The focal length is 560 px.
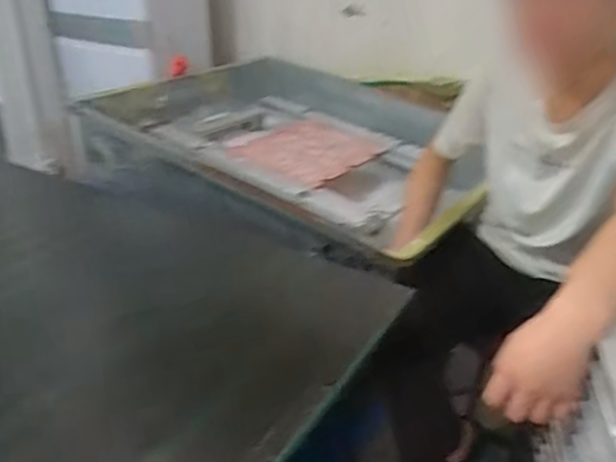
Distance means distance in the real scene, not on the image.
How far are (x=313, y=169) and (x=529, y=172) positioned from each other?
2.066 ft

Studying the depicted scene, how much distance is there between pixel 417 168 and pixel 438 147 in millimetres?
80

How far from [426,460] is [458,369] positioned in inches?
10.16

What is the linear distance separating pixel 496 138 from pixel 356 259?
370mm

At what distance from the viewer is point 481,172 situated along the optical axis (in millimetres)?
1207

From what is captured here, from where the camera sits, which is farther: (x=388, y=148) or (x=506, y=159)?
(x=388, y=148)

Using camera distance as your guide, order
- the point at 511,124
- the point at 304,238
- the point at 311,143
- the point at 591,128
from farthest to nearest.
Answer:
the point at 311,143 > the point at 304,238 > the point at 511,124 > the point at 591,128

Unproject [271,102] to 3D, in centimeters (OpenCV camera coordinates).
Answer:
(-12.5, -44.5, 191.7)

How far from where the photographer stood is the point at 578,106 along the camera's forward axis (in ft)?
2.967

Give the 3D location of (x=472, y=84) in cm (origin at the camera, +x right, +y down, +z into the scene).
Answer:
(30.9, -27.5, 104.2)

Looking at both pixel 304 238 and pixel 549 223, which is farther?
pixel 304 238

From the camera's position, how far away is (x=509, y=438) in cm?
141.3

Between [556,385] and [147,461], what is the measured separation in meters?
0.441

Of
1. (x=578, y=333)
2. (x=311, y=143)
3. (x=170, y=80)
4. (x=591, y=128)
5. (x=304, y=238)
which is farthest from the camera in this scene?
(x=170, y=80)

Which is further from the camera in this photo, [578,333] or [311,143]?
[311,143]

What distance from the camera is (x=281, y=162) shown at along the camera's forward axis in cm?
155.1

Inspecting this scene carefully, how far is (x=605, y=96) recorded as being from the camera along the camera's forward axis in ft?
2.886

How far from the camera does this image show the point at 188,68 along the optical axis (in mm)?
1828

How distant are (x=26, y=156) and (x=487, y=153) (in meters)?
2.269

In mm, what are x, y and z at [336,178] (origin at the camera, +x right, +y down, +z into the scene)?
(78, -145, 1521)

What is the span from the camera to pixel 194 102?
2.017 m

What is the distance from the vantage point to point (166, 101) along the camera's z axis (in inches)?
79.64

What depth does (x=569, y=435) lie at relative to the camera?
62.7 cm
